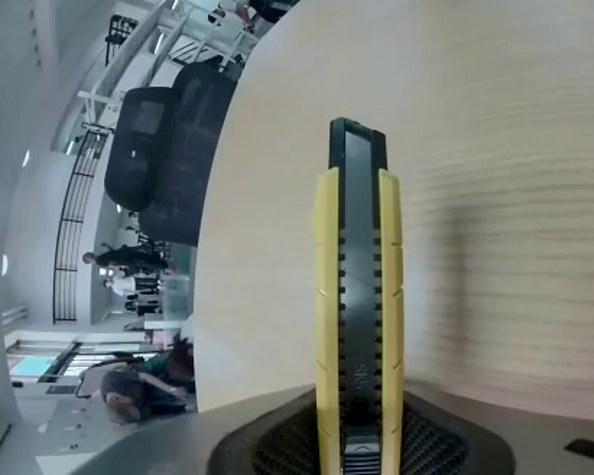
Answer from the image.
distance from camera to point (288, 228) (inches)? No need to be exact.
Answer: around 9 in
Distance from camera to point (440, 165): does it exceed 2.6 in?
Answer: yes
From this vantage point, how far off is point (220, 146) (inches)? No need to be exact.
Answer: around 18 in
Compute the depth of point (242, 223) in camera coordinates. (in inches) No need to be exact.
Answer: around 12 in
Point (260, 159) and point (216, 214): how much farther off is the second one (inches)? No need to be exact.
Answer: around 3 in
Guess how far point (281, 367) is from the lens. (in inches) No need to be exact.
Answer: around 8 in
